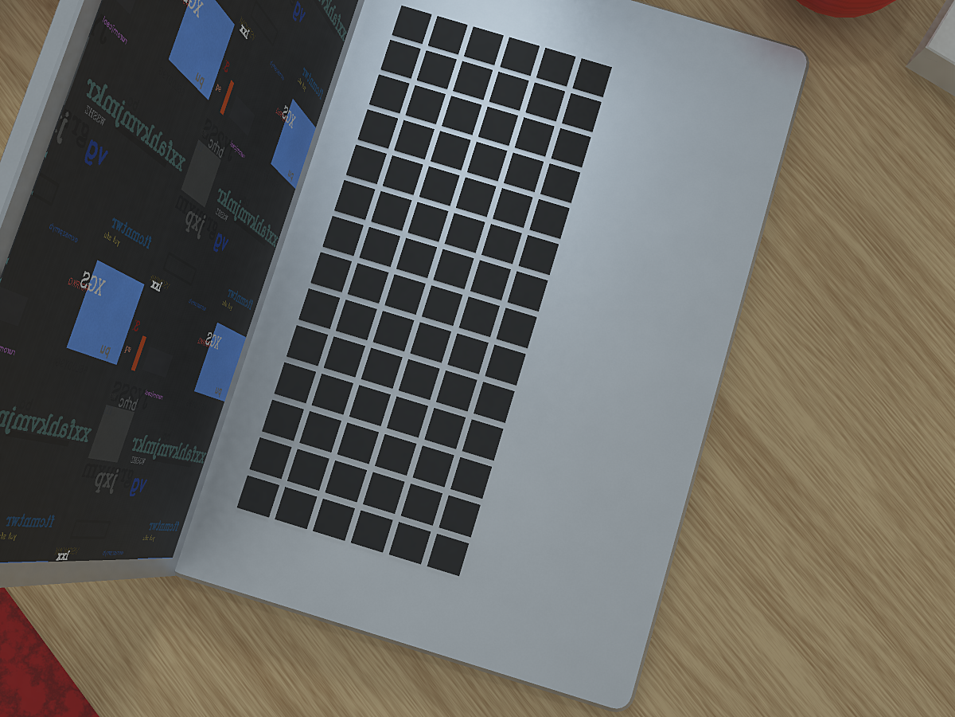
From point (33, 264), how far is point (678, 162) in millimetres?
318

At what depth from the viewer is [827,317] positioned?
54.1 cm

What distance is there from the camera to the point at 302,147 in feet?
1.705

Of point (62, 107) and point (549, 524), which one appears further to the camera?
point (549, 524)

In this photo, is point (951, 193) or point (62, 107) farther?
point (951, 193)

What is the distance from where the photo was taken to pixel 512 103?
21.24 inches

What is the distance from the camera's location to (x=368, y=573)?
51.2 cm

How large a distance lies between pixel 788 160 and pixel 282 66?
0.257m

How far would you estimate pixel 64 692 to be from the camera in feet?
4.039

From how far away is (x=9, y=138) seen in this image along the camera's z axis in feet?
1.069

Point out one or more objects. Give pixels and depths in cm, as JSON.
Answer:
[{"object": "laptop", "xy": [383, 309], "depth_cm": 52.7}]

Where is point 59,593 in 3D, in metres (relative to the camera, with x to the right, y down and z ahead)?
(-0.202, 0.113, 0.521)

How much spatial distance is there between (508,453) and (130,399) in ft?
0.595

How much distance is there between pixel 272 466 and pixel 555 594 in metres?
0.148

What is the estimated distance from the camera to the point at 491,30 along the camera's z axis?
21.47 inches

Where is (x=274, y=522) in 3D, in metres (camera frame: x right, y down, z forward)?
(-0.097, 0.078, 0.515)

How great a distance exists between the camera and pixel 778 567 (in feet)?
1.725

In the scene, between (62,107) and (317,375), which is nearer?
(62,107)
